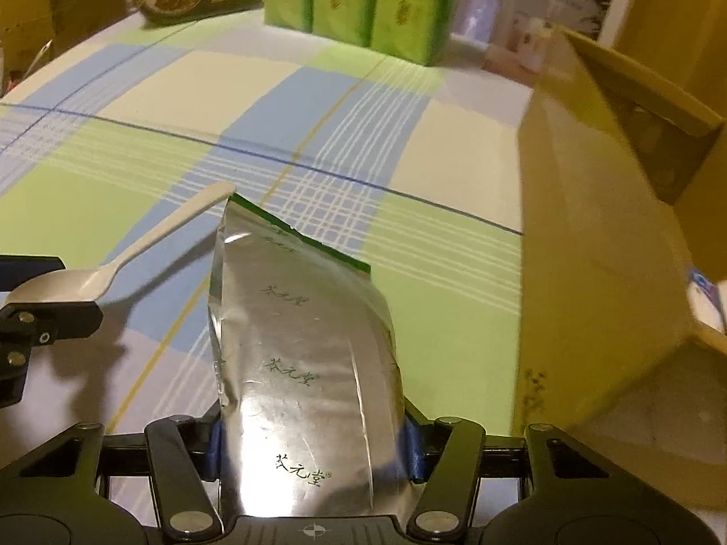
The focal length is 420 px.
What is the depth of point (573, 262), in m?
0.174
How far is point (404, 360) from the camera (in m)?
0.217
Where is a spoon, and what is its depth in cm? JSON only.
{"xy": [63, 285], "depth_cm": 18.6}
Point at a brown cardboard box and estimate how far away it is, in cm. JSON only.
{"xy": [640, 186], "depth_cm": 11.7}
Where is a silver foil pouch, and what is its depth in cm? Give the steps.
Position in the image: (309, 384)
Edges: (215, 365), (394, 355)
Apparent size = √((394 − 215)² + (365 − 355)²) = 179 px
True size ≈ 5.3 cm
Distance = focal length × true size ÷ apparent size = 420 × 5.3 ÷ 179 = 12.4 cm
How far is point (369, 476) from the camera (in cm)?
10.0
